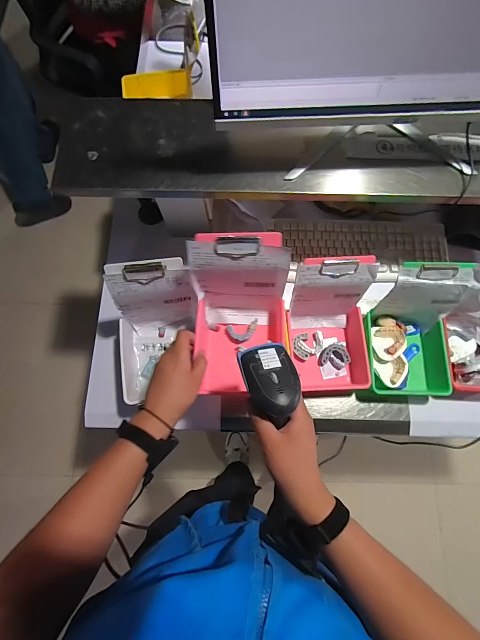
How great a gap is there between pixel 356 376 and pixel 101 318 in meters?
0.574

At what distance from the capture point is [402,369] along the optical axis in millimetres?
625

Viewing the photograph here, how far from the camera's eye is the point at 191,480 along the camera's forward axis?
1.309 m

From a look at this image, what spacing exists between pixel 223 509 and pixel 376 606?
0.263 metres

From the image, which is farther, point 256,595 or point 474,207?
point 474,207

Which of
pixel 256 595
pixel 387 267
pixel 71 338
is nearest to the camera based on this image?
pixel 256 595

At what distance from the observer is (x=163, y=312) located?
2.002 ft

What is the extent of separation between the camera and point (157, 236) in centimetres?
78.6

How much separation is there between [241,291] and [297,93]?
0.295 m

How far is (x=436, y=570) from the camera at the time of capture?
3.819ft

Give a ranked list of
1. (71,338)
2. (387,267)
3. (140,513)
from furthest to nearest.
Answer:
(71,338)
(140,513)
(387,267)

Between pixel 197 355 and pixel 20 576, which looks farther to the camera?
pixel 197 355

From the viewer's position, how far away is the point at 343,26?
1.544ft

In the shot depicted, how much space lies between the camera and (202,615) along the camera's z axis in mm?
253

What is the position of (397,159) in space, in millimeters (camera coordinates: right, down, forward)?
(274, -280, 537)

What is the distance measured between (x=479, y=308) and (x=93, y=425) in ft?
2.590

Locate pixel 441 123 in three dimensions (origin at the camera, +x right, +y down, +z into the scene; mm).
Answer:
(344, -336, 527)

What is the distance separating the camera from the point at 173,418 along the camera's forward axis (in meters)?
0.445

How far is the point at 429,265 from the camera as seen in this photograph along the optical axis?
530 millimetres

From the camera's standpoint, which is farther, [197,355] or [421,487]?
[421,487]

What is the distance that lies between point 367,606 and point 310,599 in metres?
0.072

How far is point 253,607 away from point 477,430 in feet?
2.049

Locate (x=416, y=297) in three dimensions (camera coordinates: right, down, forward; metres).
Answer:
(0.336, -0.043, 0.586)
